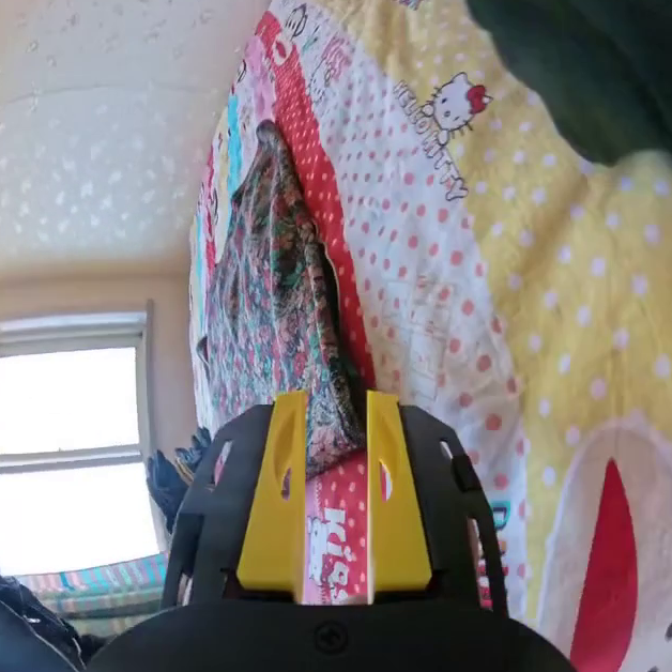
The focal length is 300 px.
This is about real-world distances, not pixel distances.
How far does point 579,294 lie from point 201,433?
1102 mm

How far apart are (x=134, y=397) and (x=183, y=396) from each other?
1.081 ft

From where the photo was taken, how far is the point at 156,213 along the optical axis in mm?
1315

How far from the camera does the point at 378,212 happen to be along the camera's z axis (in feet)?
0.668

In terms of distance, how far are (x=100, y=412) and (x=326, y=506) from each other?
6.013 ft

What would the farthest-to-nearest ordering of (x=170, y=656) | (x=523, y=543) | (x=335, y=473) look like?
(x=335, y=473)
(x=523, y=543)
(x=170, y=656)

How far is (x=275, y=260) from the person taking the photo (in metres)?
0.289

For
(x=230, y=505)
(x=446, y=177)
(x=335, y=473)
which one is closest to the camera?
(x=230, y=505)

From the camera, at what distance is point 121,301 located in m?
1.539

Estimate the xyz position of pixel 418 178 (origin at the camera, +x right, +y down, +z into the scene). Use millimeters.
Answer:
(49, -98, 170)

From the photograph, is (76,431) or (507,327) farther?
(76,431)

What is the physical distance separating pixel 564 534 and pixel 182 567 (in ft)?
0.433

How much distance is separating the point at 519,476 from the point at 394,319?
0.114m

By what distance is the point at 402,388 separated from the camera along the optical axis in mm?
173

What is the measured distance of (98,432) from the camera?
53.48 inches

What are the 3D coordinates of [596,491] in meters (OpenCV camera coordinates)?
(0.095, 0.049, 0.072)

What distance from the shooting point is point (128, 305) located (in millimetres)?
1557

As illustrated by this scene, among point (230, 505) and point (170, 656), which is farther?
point (230, 505)

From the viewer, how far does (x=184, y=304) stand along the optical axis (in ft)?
5.675

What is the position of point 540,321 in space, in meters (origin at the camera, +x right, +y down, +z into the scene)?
(0.082, -0.010, 0.105)

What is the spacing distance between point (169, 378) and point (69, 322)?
754mm

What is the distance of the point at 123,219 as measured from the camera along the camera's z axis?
1.269m

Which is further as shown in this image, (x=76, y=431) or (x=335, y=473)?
(x=76, y=431)
